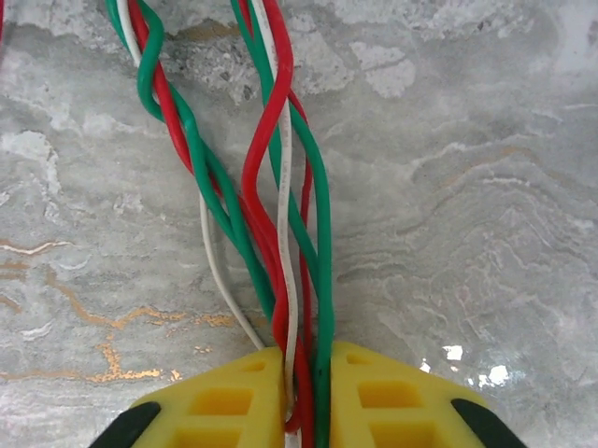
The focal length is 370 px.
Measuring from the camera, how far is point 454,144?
0.294 ft

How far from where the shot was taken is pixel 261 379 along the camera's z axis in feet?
0.238

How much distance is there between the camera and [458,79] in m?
0.088

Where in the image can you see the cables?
(280, 187)

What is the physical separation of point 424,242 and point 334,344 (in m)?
0.034

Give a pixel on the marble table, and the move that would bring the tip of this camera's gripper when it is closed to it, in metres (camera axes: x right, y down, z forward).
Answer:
[486, 187], offset (0.045, -0.045, -0.003)

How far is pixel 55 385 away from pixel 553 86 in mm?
149

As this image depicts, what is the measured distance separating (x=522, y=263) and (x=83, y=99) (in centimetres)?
11.8

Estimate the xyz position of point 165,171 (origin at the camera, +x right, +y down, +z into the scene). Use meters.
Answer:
(-0.034, -0.013, 0.091)

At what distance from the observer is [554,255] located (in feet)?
0.300

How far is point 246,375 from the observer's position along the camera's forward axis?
0.074 meters

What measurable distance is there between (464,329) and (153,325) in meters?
0.080

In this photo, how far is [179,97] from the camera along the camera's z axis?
0.087 meters

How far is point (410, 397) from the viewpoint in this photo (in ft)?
0.225

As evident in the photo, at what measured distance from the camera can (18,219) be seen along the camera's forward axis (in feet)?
0.305

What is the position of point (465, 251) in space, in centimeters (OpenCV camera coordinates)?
(4.2, 0.7, 9.2)
